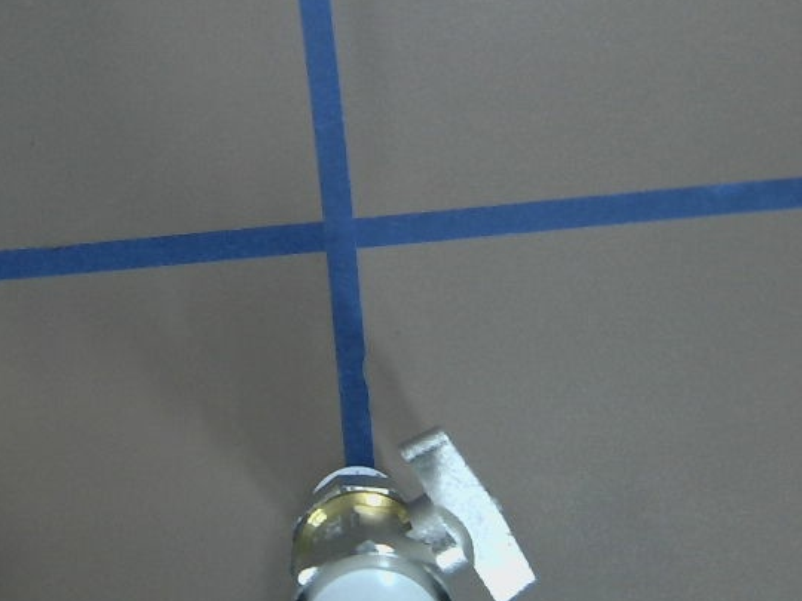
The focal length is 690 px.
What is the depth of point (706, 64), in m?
0.221
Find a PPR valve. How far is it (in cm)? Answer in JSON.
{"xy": [375, 560], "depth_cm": 16.7}
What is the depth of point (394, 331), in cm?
23.1
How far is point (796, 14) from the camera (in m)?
0.219
